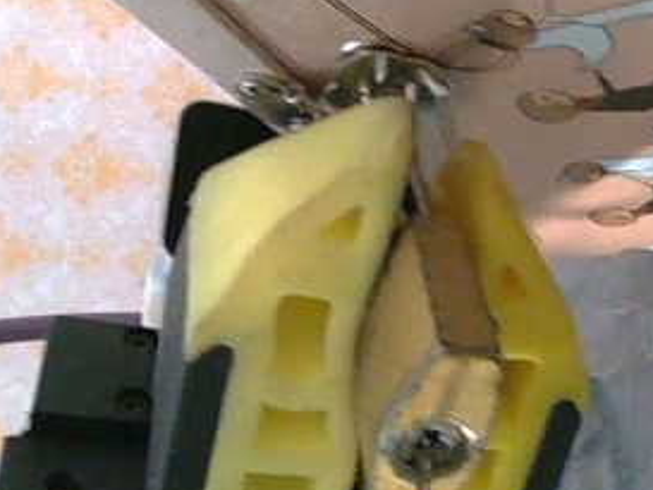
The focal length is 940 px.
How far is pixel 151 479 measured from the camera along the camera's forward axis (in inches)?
5.18

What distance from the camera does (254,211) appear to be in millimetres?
121

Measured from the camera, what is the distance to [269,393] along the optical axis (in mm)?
120

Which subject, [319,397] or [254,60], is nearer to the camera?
[319,397]

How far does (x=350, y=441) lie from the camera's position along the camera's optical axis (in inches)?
4.87

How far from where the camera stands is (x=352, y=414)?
0.122 meters

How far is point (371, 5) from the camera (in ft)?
0.434

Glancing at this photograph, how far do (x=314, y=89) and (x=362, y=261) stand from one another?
0.048m

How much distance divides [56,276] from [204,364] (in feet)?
2.222

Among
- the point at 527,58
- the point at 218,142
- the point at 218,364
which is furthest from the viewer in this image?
the point at 218,142

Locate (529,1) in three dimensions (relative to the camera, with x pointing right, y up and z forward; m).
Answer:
(0.028, 0.034, 0.127)

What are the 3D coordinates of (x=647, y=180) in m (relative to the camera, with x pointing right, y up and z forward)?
(0.065, 0.013, 0.183)

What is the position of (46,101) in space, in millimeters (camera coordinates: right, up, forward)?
(-222, 115, 793)

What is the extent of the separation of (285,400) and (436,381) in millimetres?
26

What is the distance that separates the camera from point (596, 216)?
0.671ft

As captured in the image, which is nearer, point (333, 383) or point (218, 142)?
point (333, 383)

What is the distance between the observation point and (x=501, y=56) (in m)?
0.141

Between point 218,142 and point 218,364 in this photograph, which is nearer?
point 218,364

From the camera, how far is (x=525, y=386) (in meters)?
0.125

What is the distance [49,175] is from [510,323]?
705mm

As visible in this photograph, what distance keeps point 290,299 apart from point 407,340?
0.061 feet

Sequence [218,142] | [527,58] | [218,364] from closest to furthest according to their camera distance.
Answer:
[218,364] < [527,58] < [218,142]

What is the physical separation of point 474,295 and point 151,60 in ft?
2.409
